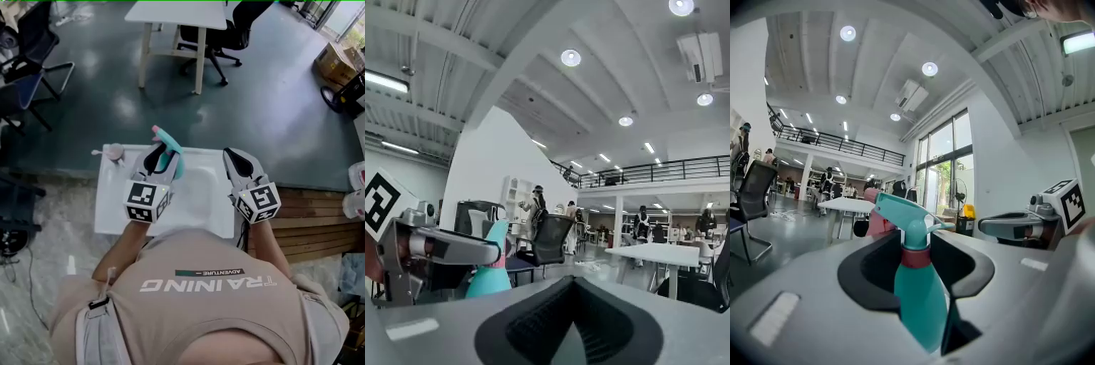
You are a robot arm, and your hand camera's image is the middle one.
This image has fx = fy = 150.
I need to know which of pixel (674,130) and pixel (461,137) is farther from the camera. Pixel (674,130), it's more distant.
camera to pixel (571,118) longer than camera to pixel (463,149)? yes
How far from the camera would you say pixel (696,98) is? I'd estimate 3.67 m.
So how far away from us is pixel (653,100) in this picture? Its depth is about 4.85 m.
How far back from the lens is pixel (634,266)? Approximately 2.91 m.
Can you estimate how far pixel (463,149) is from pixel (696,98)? Approximately 7.10 m.
